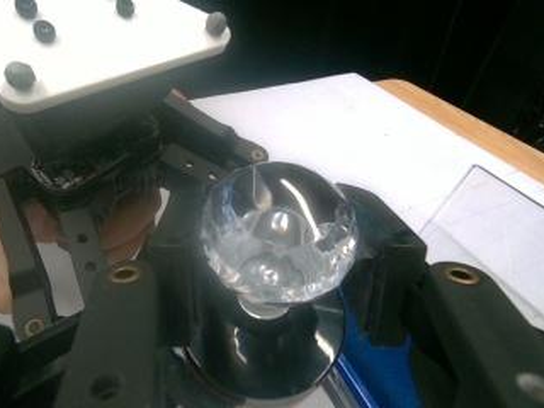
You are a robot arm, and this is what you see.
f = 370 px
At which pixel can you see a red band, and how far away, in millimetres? I can't spot any red band.
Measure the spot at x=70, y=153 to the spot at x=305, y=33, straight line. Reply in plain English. Best guess: 1128mm.
